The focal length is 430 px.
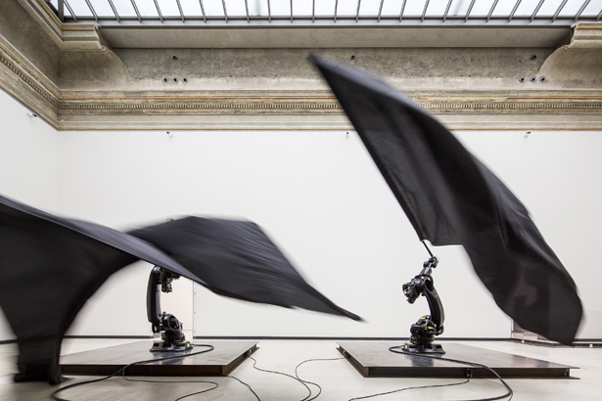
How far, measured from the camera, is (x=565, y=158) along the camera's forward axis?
11719 millimetres

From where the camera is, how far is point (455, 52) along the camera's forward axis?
12.1m

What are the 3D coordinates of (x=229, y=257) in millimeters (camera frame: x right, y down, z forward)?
(-484, 388, 2924)

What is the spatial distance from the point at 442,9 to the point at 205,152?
7.32 meters

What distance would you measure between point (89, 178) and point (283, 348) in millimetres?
7218

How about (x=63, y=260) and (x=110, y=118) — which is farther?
(x=110, y=118)

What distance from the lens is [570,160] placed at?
461 inches

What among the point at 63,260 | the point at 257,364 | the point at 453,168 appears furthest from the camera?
the point at 257,364

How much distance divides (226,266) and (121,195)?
9823 mm

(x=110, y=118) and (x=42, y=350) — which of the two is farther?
(x=110, y=118)

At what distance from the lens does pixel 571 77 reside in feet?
39.3

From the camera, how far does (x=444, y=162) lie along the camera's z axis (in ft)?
9.11

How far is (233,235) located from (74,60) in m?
10.9

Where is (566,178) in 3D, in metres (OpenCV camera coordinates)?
(7.16, -0.59, 11.64)

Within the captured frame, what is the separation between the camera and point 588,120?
11898mm

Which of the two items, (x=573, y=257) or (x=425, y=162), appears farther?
(x=573, y=257)

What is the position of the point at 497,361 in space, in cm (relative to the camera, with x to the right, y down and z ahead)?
(236, 193, 517)

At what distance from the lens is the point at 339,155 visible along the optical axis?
11805 mm

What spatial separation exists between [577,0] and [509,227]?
37.1ft

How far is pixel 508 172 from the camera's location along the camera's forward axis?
38.4 ft

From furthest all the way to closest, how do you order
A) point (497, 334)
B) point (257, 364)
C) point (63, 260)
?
point (497, 334)
point (257, 364)
point (63, 260)

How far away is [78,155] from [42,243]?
32.1 feet

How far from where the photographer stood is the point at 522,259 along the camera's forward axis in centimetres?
263
